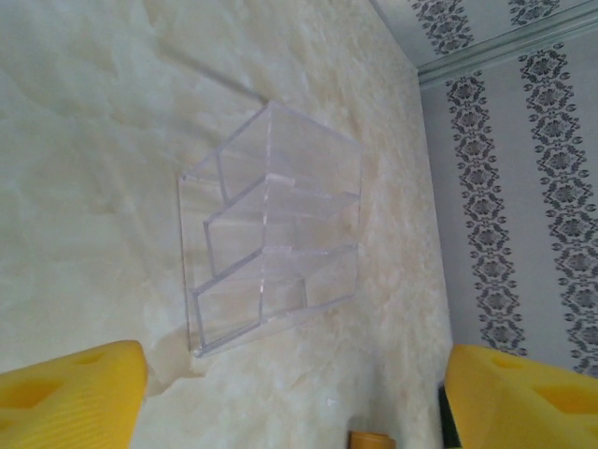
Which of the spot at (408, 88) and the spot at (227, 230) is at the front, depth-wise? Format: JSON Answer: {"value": "spot at (227, 230)"}
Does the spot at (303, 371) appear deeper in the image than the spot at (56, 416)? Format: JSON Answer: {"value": true}
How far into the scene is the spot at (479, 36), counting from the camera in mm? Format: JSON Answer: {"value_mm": 682}
